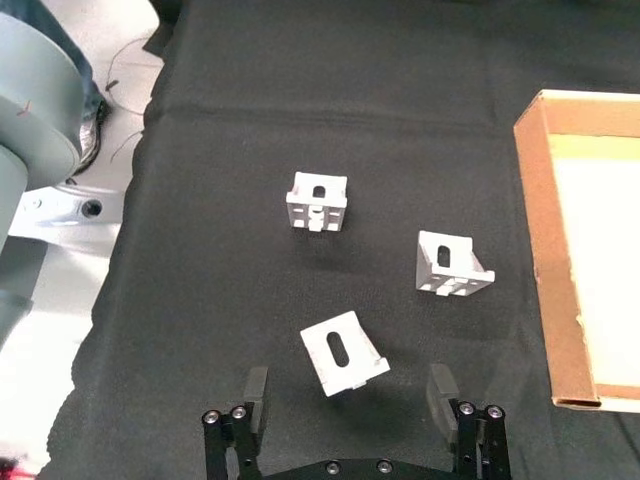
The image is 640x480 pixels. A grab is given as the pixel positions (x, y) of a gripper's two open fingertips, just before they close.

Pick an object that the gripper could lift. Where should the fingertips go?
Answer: [[267, 224], [362, 220]]

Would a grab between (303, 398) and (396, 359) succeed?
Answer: Yes

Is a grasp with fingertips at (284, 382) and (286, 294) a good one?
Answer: No

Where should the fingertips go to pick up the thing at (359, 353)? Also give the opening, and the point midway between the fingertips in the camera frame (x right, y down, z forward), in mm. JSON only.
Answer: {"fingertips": [[296, 369], [384, 333]], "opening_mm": 55, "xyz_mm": [13, 64, 228]}

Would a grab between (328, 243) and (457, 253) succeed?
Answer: No

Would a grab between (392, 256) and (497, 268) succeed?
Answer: Yes

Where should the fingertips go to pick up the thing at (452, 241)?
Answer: [[401, 253], [489, 267]]

